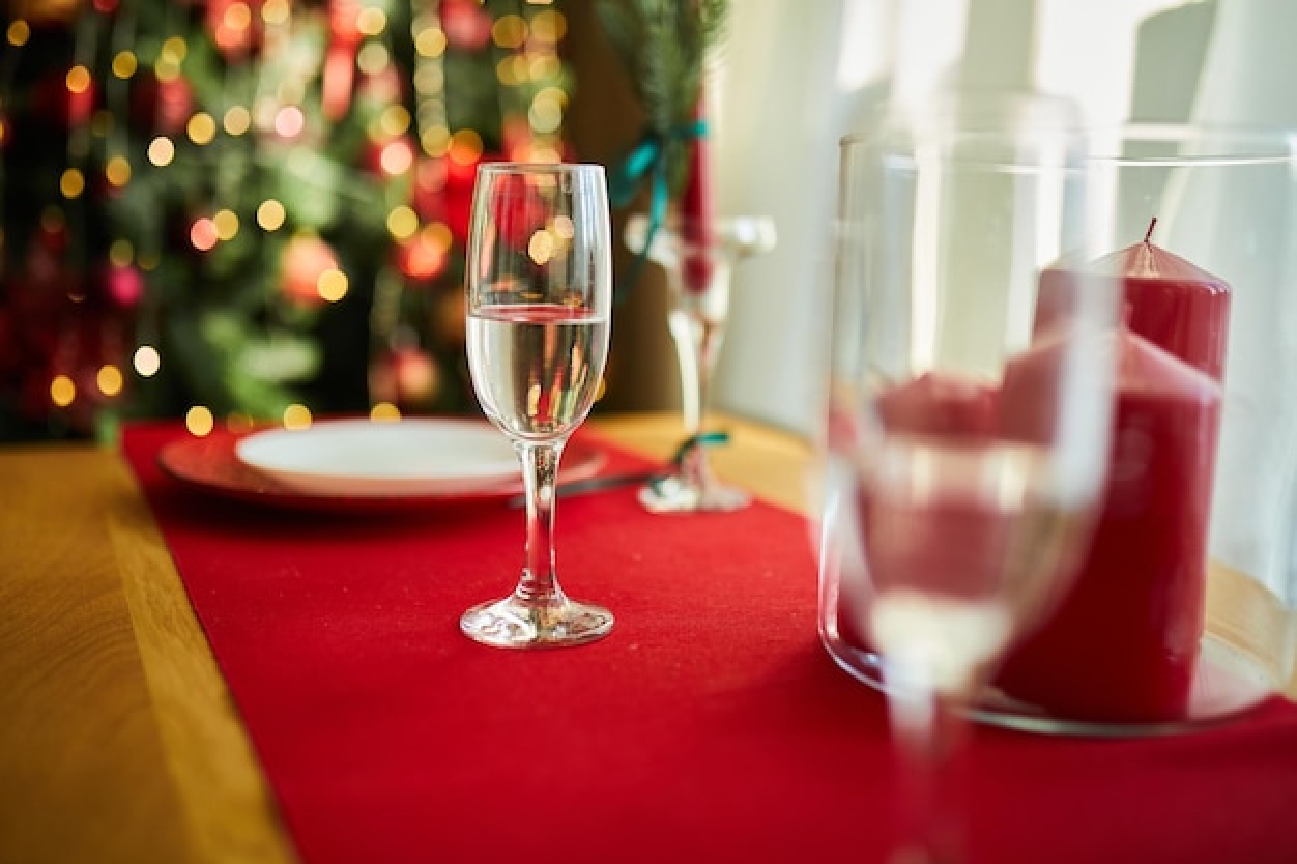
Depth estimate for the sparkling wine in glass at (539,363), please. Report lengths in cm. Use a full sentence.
The z-distance from the camera to the sparkling wine in glass at (539,363) is 94.5 cm.
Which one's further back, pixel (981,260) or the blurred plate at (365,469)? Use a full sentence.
Depth comparison of pixel (981,260) and the blurred plate at (365,469): the farther is the blurred plate at (365,469).
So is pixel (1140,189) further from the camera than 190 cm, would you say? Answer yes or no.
No
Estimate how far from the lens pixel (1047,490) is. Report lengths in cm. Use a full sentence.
Measured from the camera, pixel (1047,490) is 72.1 cm away.
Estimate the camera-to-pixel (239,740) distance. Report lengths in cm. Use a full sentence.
The distance between the lens and pixel (239,740) is 84.6 cm.
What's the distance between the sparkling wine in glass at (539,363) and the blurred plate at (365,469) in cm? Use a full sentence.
The Euclidean distance from the sparkling wine in glass at (539,363) to the blurred plate at (365,469) measures 41.4 cm.
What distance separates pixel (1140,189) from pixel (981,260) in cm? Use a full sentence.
Between pixel (1140,189) and pixel (981,260), the distance is 11.3 cm.
